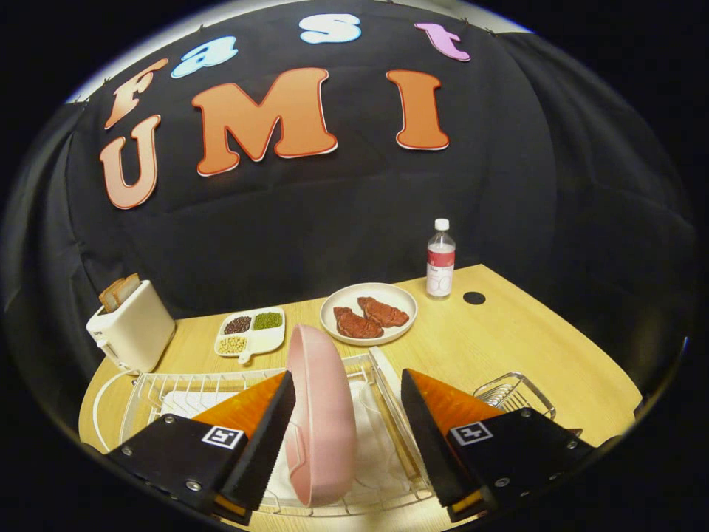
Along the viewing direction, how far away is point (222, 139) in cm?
Somewhere near 44.8 centimeters.

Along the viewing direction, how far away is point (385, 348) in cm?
Somewhere near 39.1 centimeters.

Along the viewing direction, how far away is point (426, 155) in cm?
Somewhere near 55.6 centimeters.

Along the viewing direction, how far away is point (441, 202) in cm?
Somewhere near 61.8 centimeters.

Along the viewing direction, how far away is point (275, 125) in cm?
Somewhere near 46.2 centimeters.

